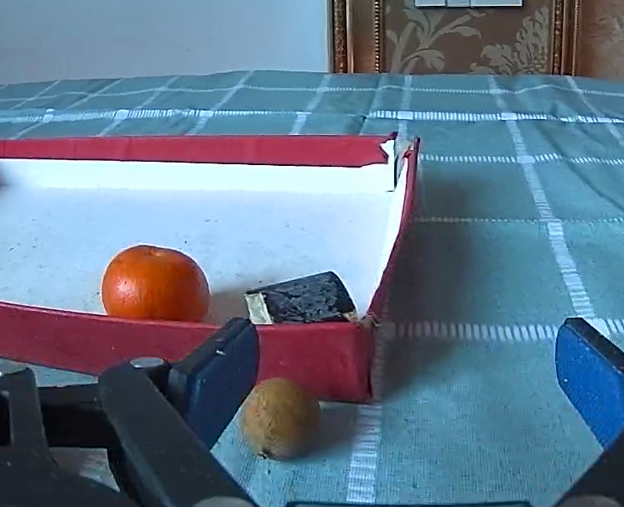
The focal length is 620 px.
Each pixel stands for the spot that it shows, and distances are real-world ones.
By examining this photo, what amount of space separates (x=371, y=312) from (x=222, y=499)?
152 mm

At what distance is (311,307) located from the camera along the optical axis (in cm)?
21.9

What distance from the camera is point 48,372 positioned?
23.9cm

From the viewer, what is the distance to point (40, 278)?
0.306 m

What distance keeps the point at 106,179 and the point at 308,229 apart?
0.154 metres

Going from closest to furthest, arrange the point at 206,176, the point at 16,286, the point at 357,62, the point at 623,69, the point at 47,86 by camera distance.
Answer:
the point at 16,286 < the point at 206,176 < the point at 47,86 < the point at 357,62 < the point at 623,69

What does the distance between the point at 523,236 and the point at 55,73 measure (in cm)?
85.2

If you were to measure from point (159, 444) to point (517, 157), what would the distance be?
0.398 metres

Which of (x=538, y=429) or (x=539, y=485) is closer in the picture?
(x=539, y=485)

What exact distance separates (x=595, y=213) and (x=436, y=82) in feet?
1.114

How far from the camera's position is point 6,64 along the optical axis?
3.009ft

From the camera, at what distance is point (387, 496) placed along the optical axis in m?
0.183

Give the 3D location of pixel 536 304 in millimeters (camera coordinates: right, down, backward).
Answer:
(98, 24, -266)

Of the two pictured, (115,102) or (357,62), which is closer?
(115,102)

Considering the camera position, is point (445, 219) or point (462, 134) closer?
point (445, 219)

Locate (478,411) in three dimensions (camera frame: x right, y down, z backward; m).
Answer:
(0.057, 0.056, -0.211)

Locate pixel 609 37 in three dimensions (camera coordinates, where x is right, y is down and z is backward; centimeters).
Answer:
(51.9, -37.7, -96.9)

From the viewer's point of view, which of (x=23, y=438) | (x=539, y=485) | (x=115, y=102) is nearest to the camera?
(x=23, y=438)

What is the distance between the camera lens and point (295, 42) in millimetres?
910

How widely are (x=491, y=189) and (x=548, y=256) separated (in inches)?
3.49

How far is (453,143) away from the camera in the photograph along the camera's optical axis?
461 millimetres

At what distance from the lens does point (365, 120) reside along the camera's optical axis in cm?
52.5

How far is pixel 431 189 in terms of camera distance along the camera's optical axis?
39.0 centimetres
